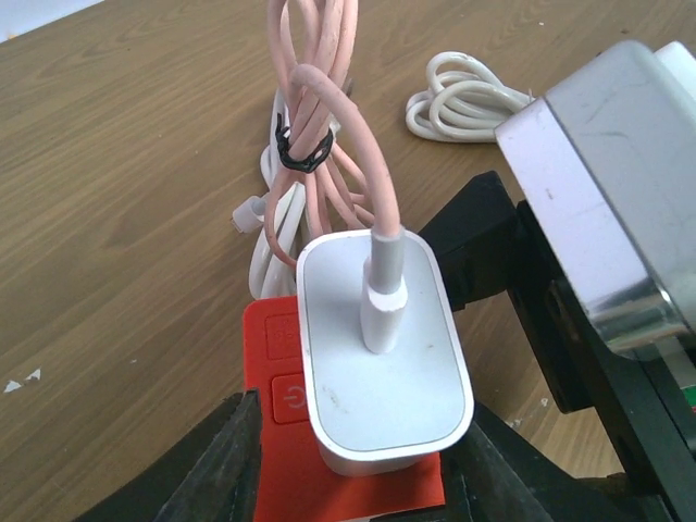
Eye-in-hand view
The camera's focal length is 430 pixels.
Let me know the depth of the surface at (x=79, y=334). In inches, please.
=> 8.2 inches
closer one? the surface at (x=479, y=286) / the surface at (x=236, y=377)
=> the surface at (x=479, y=286)
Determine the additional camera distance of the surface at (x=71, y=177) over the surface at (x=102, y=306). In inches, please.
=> 1.8 inches
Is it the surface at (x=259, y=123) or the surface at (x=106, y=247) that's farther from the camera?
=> the surface at (x=259, y=123)
